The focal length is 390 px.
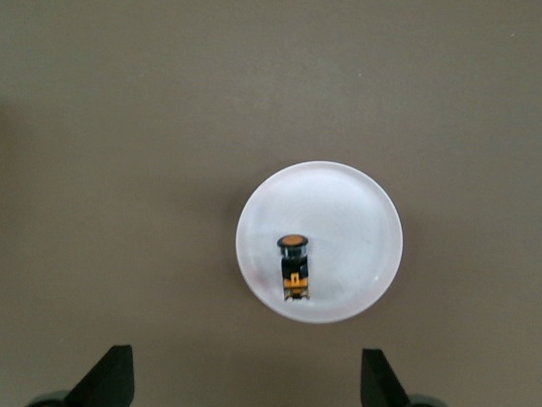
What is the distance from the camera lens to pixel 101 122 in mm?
445

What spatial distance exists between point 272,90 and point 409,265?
24.9 cm

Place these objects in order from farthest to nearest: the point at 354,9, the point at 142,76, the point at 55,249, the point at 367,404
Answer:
the point at 55,249 → the point at 142,76 → the point at 354,9 → the point at 367,404

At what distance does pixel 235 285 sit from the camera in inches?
18.11

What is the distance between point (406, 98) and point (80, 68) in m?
0.359

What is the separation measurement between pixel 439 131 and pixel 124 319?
0.429 metres

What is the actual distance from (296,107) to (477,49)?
19.5 centimetres

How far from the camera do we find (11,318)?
1.607ft

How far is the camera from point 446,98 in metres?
0.411

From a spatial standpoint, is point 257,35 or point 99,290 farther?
point 99,290

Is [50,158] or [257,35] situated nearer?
[257,35]

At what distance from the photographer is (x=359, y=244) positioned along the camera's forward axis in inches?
17.00

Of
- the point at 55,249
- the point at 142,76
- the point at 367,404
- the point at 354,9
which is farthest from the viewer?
the point at 55,249

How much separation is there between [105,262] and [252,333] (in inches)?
7.77

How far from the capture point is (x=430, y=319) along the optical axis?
446 mm

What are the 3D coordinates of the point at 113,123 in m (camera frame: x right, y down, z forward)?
(-0.178, -0.090, 0.445)

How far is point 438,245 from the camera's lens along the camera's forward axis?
1.422 ft

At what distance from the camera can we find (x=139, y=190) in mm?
453

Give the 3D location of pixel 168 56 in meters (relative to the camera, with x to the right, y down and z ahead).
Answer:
(-0.111, -0.159, 0.429)

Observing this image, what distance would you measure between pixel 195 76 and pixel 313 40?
13.2 centimetres

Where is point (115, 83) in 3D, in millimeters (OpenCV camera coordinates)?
(-173, -134, 438)

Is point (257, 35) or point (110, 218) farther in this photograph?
point (110, 218)

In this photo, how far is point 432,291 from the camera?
17.38 inches
